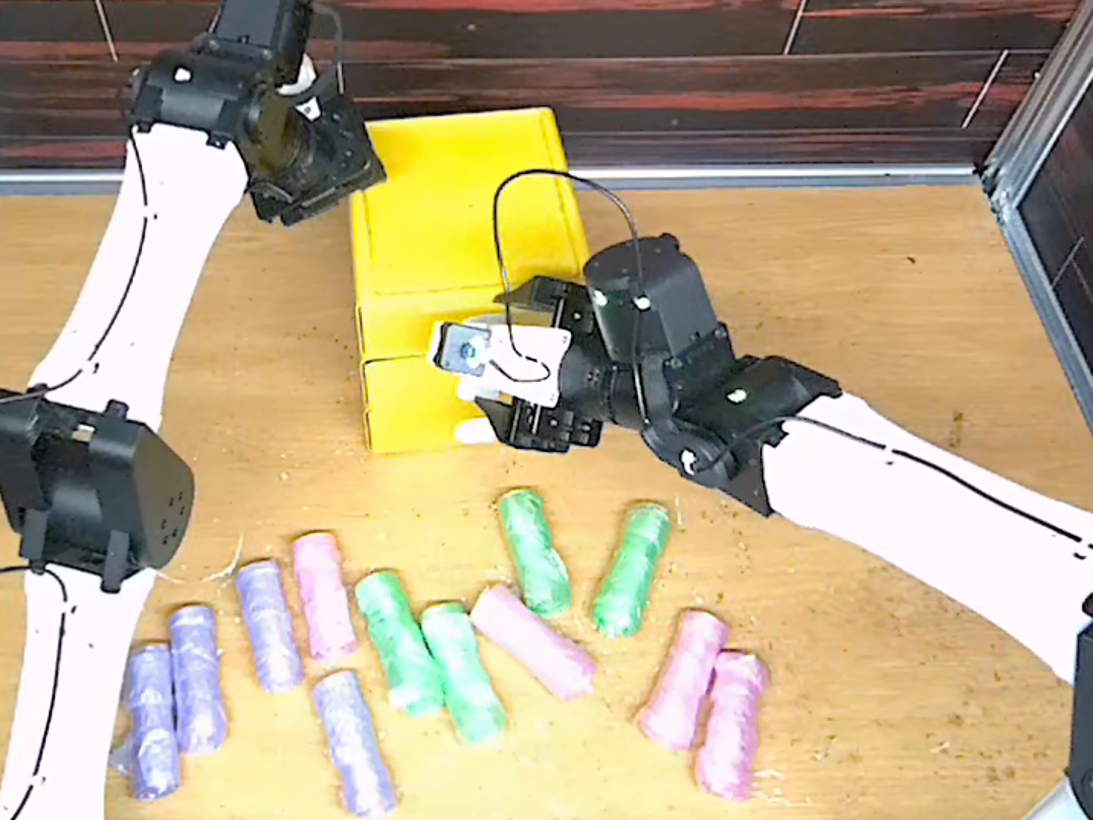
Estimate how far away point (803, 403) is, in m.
0.62
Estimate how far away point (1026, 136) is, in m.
1.19
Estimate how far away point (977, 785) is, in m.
0.84
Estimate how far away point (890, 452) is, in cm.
56.5
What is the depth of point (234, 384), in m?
1.07
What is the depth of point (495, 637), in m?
0.89
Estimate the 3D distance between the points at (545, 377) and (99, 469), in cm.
28.9
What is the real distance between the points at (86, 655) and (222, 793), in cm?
26.5
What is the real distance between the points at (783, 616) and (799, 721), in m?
0.09
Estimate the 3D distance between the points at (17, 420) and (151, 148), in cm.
17.6
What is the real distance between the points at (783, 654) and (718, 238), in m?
0.45
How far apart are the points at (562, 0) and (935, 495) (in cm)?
64.9
